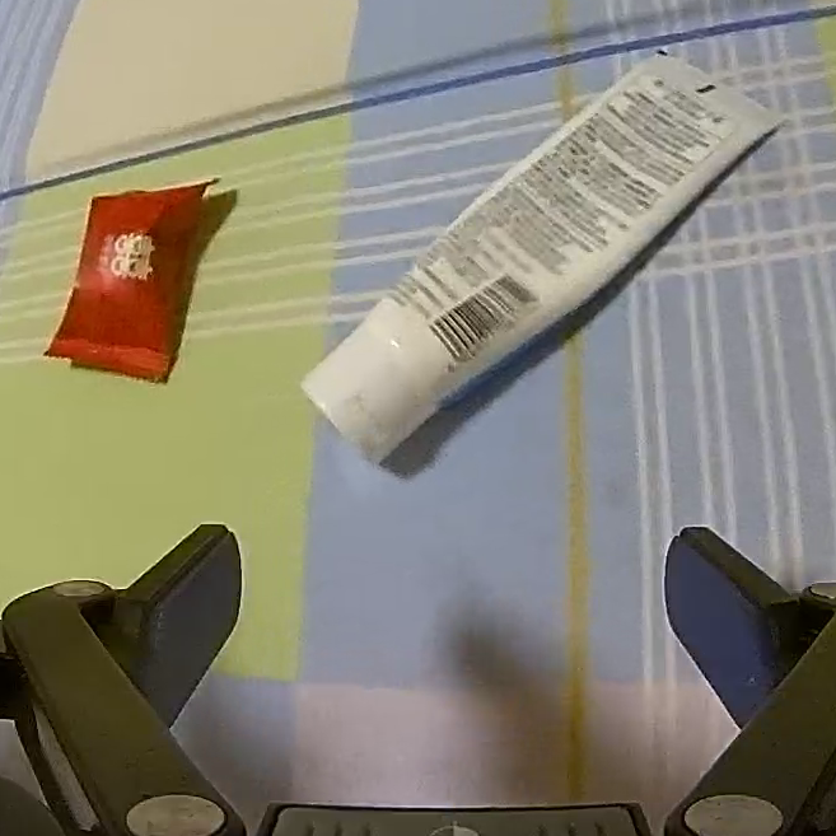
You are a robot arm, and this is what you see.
Please report the distance between the lens and the white tube. 0.245 metres
At what distance from the camera does the red snack packet appear? 0.282 metres
I need the length of the red snack packet. 0.057 metres
